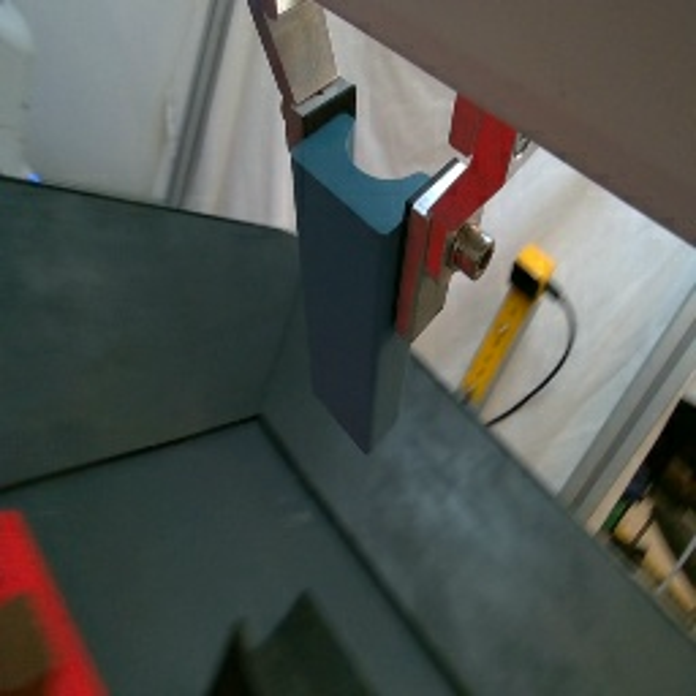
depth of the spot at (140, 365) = 47 cm
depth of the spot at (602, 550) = 49 cm
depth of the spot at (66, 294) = 41 cm
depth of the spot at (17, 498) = 37 cm
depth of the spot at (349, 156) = 13 cm
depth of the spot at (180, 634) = 36 cm
